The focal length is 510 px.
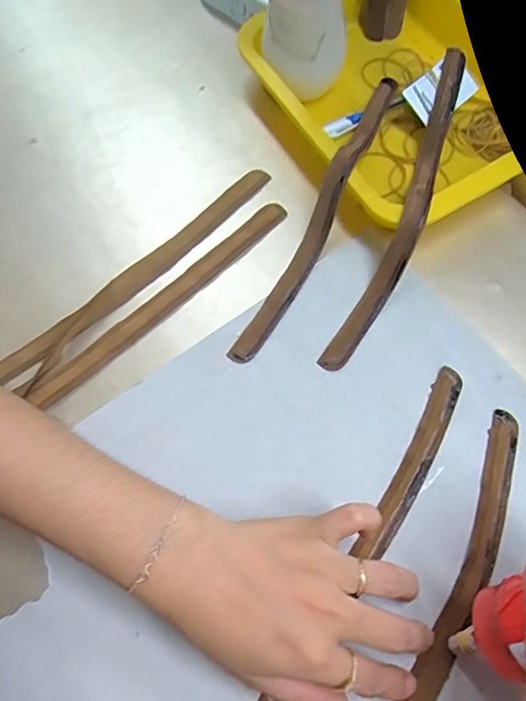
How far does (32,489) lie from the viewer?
0.26 metres

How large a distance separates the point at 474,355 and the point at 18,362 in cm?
33.0

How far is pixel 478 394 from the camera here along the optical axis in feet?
1.16

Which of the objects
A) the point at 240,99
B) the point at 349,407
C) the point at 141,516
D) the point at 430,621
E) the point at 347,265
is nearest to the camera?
the point at 141,516

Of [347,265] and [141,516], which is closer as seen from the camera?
[141,516]

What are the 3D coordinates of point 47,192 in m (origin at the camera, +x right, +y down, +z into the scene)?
(-0.183, -0.134, 0.432)

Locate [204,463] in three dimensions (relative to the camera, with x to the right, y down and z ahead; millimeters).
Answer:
(-39, 76, 341)

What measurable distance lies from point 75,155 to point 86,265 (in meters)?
0.11

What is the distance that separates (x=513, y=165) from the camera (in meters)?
0.38

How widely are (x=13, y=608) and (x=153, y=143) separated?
14.65 inches

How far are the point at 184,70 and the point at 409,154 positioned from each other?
229 mm

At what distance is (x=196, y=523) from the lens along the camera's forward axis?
266 millimetres

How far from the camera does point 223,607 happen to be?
0.25 meters

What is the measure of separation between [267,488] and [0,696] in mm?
190

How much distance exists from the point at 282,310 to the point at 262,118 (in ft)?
0.67

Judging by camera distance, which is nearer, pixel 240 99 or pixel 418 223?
pixel 418 223

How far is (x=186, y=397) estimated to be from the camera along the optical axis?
1.180 feet

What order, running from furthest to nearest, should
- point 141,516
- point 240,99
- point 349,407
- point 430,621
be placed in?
point 240,99 > point 349,407 > point 430,621 > point 141,516

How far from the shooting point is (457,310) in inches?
15.07

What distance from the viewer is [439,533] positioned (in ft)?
1.06

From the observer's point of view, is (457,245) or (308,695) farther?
(457,245)

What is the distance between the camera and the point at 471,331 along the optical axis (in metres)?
0.38

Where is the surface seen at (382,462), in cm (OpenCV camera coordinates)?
(8.0, 7.5, 34.1)
